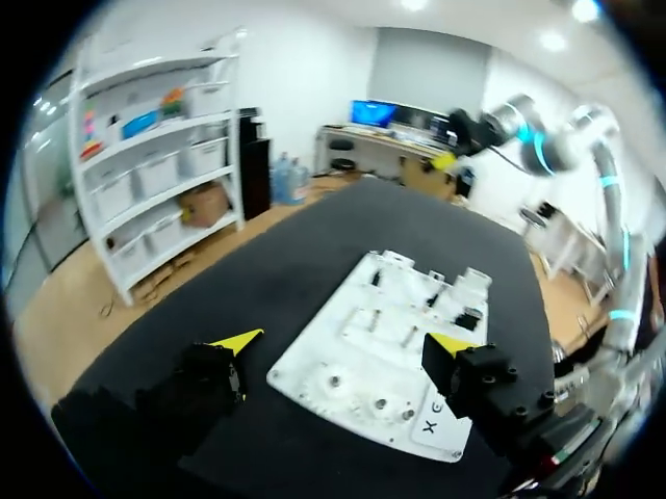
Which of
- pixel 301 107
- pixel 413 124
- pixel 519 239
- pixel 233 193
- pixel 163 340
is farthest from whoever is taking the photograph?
pixel 413 124

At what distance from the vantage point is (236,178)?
1466 millimetres

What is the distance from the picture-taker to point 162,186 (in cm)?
95.9

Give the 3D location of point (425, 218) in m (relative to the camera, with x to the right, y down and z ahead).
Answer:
(0.241, -0.104, 0.610)

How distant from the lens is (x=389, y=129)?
2.664 m

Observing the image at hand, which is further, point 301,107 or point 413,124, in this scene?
point 413,124

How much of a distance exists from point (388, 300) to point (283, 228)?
0.284 meters

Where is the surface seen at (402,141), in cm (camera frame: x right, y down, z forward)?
(70.7, -134.7, 232.1)

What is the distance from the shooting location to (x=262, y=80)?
1492mm

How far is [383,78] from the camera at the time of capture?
246.8 cm

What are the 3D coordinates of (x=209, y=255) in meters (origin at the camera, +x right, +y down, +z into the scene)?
(-0.983, 0.008, 1.403)

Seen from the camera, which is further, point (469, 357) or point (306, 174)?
point (306, 174)

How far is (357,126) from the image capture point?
2800mm

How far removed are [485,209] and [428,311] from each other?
9.544 ft

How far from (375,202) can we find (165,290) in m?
1.375

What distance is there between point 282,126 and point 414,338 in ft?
7.894

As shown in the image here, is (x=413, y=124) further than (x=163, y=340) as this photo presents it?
Yes

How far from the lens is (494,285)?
395 millimetres

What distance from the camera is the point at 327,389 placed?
0.190 m

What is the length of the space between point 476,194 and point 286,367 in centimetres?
307.6

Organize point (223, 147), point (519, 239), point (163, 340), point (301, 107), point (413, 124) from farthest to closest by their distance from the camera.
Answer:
point (413, 124) → point (301, 107) → point (223, 147) → point (519, 239) → point (163, 340)

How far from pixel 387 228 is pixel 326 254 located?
19.1 centimetres

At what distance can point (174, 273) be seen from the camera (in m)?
1.192
